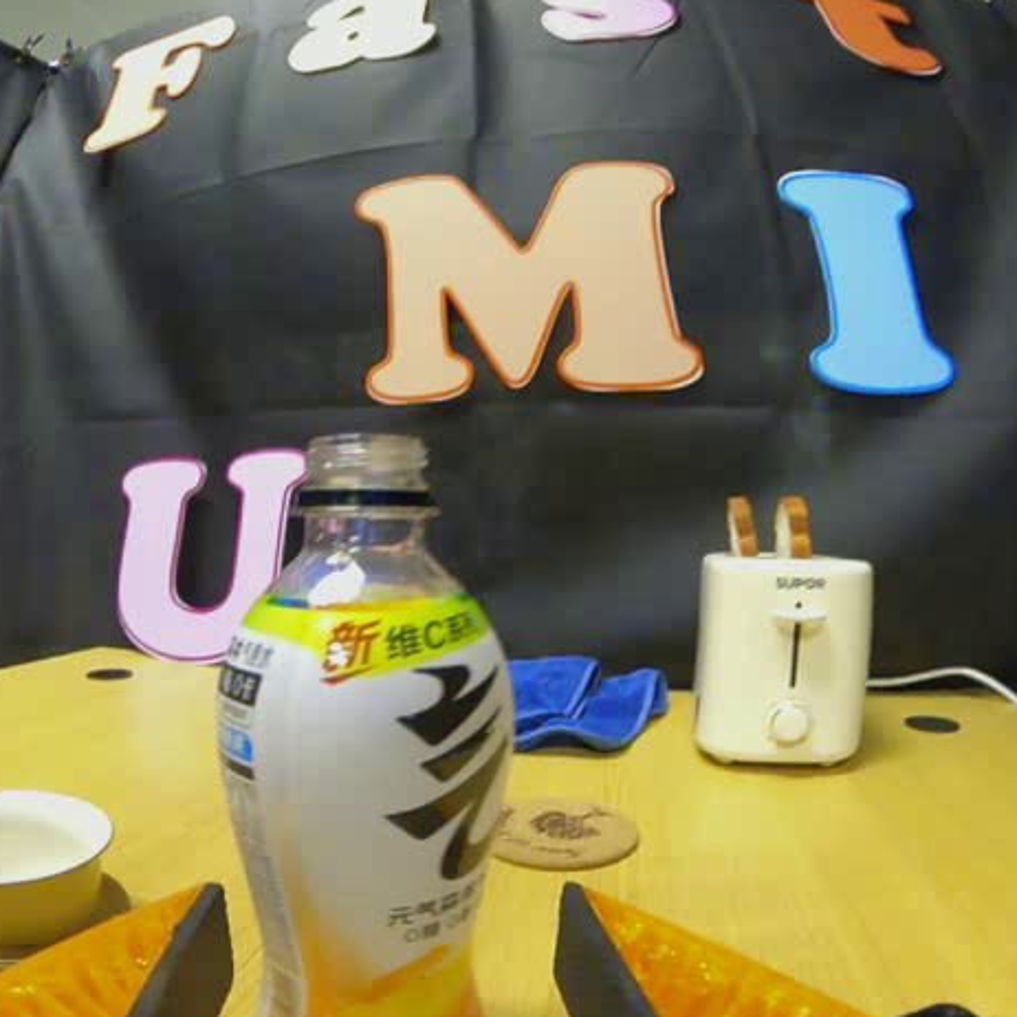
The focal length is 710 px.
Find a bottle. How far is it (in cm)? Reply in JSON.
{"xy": [364, 670], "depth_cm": 12.3}
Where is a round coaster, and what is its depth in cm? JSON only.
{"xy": [558, 835], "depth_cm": 36.5}
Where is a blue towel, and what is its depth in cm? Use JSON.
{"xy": [558, 692], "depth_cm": 64.1}
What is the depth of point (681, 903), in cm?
28.2
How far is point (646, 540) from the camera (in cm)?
71.1
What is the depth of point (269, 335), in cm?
81.6
